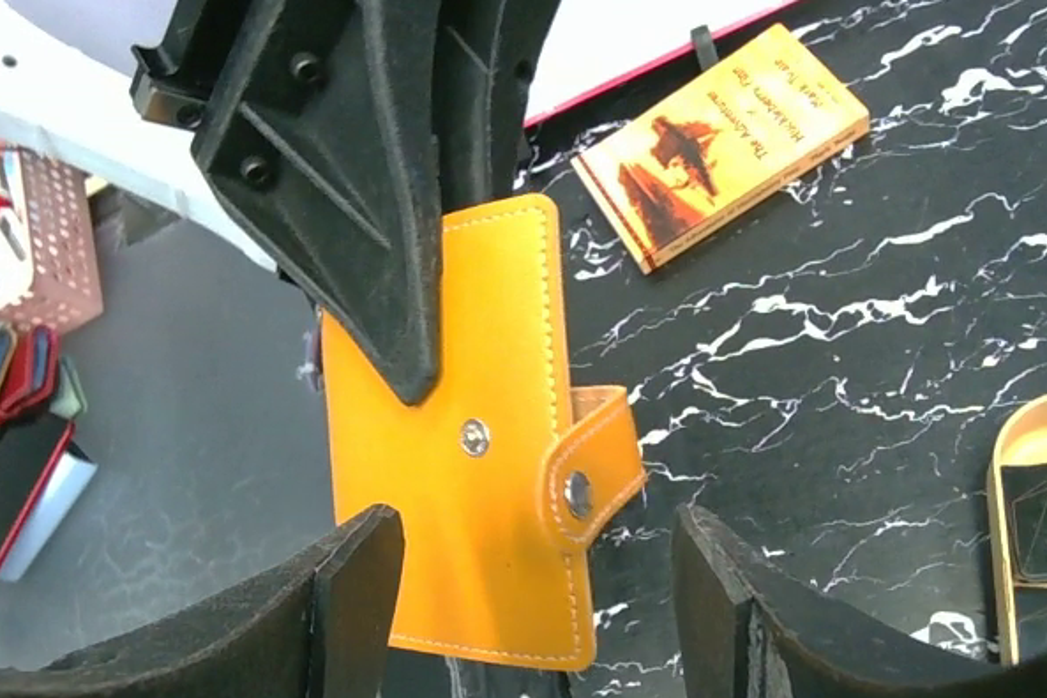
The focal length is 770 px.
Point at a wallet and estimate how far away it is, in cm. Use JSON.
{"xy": [505, 463], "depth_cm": 16.9}
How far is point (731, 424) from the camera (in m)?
0.465
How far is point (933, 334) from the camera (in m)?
0.441
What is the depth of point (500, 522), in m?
0.171
